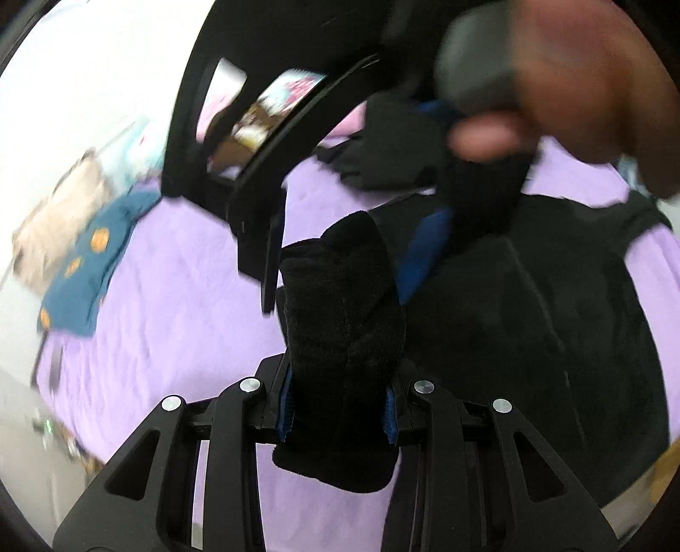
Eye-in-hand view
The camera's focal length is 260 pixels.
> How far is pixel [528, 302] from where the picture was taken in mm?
305
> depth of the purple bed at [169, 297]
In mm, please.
479
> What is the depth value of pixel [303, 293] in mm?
98
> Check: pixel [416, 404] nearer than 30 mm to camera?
nope
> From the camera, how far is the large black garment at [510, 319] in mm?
302
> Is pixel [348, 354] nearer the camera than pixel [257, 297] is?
yep
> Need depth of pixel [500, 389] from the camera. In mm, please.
256
